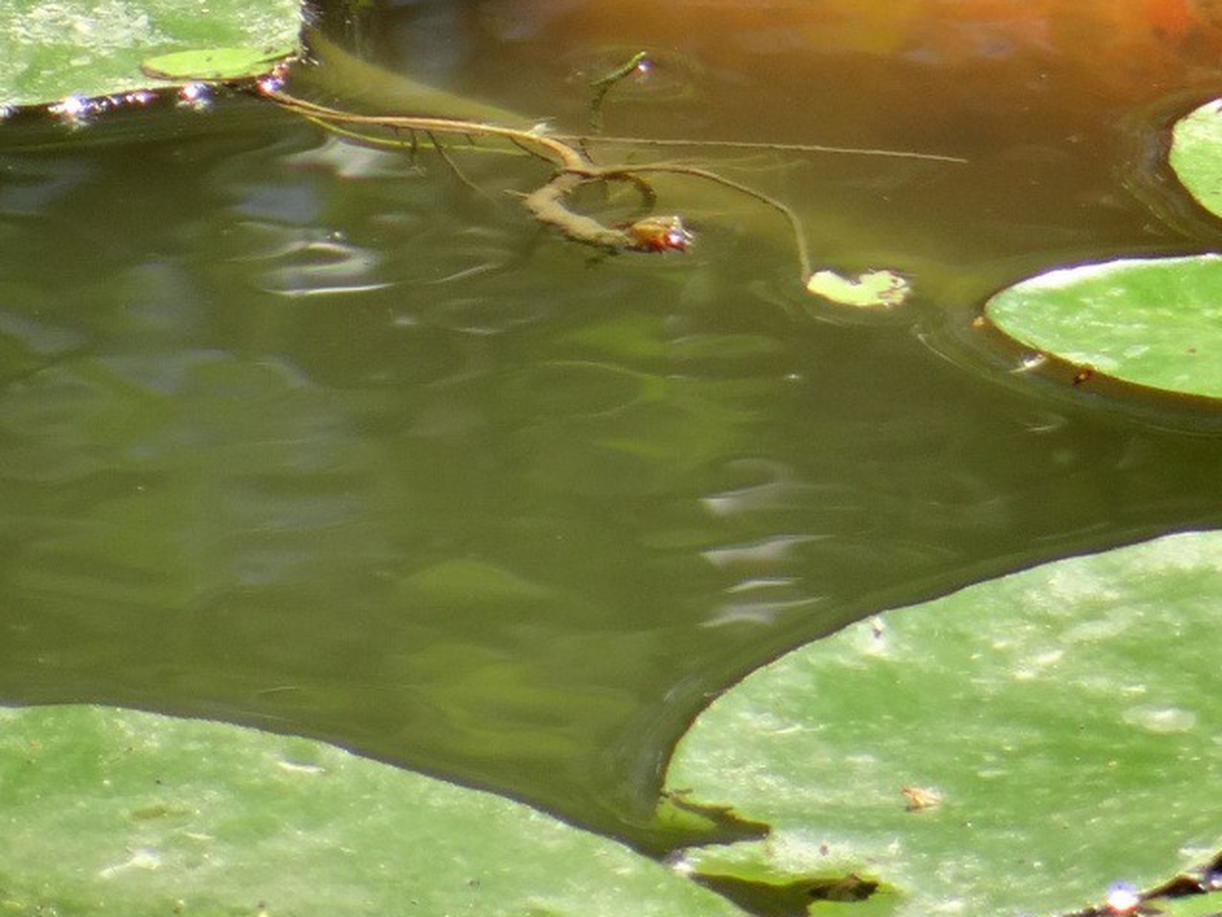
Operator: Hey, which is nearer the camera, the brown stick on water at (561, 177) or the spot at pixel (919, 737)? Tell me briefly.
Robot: The spot at pixel (919, 737).
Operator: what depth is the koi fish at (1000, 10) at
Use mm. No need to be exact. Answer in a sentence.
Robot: It's about 1215 mm away.
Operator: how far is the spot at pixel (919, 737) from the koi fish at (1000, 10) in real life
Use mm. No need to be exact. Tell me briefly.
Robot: Around 346 mm.
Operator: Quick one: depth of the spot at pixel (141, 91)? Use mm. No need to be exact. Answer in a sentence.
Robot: The camera is 1167 mm from the spot at pixel (141, 91).
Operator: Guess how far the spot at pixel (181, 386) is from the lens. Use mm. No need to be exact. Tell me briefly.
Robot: About 1067 mm.
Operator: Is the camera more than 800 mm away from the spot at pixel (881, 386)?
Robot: Yes.
